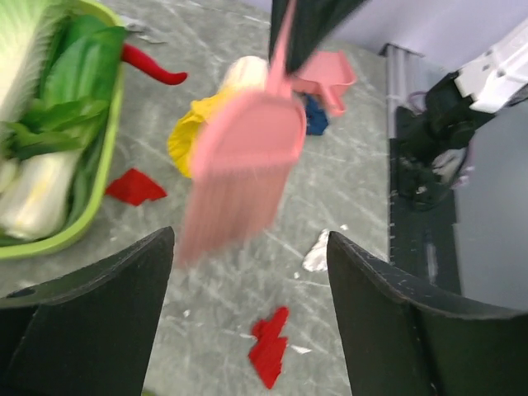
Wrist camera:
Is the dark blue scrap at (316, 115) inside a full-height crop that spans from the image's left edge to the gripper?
no
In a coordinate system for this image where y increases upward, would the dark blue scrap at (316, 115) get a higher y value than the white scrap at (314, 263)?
yes
